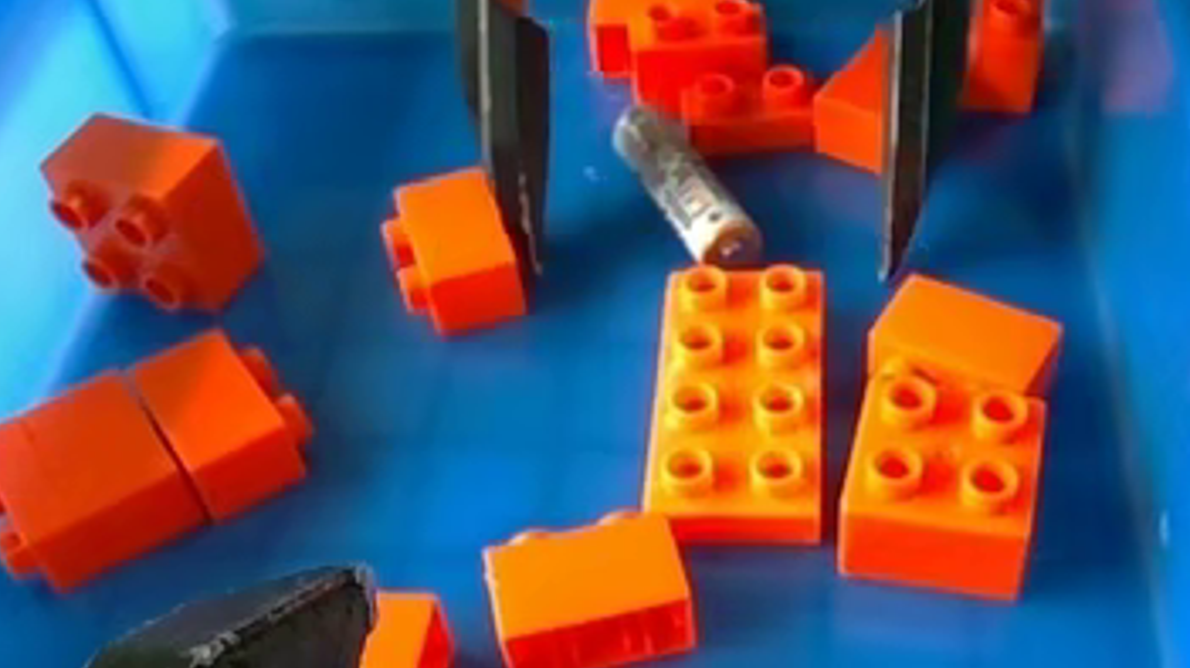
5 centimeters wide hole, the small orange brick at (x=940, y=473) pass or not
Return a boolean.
True

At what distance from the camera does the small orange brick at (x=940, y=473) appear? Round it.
About 8 inches from the camera.

